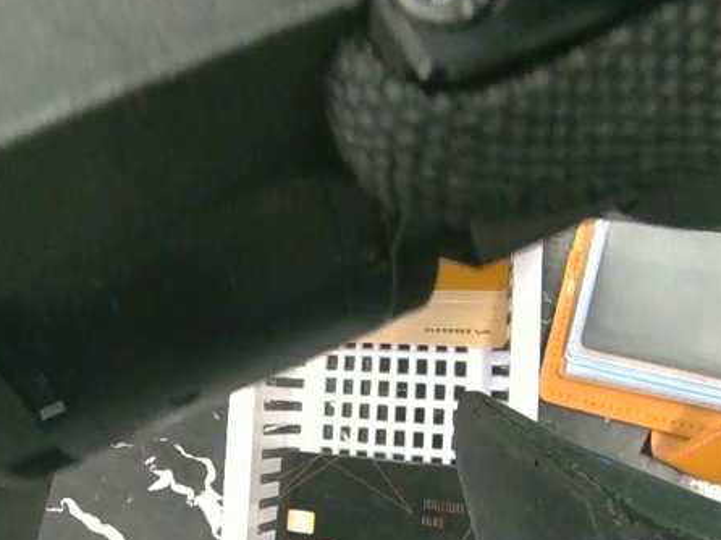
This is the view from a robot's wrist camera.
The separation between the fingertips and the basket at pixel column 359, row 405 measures 0.143 m.
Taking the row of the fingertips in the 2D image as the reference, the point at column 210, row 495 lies below it.
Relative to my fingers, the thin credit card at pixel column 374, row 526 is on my right.
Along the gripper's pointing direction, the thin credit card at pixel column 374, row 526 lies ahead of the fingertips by 0.031 m.
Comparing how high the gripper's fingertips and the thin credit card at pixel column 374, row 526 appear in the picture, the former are higher.
